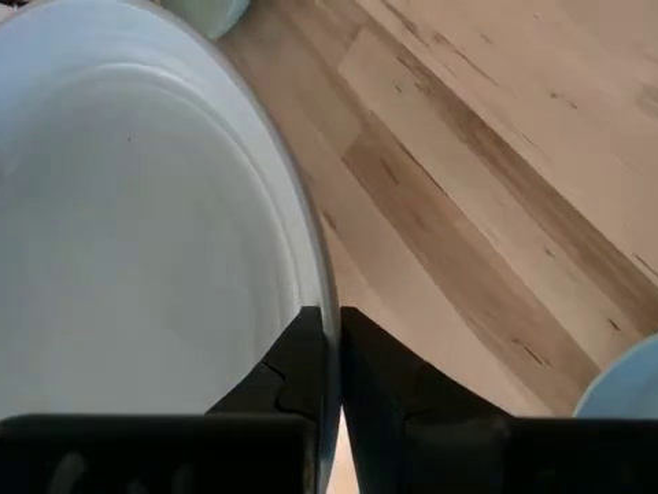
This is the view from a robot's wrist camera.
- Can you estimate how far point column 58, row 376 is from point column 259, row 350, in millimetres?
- 91 millimetres.
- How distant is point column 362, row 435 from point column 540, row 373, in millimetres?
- 199 millimetres.
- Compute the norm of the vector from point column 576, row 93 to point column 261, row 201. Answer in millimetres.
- 183 millimetres.
